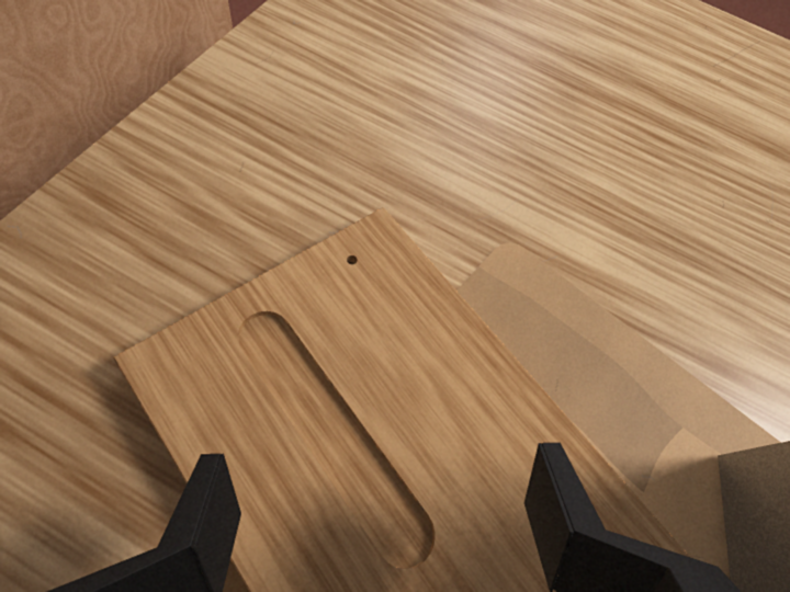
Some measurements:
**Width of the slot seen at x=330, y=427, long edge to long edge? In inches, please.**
0.7

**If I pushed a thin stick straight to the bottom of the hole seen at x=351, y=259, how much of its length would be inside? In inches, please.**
0.2

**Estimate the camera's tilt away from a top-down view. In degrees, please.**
27

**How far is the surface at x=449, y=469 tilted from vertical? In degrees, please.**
90

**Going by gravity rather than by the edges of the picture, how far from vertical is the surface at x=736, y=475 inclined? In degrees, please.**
0

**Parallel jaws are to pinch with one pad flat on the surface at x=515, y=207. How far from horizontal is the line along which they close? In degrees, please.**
90

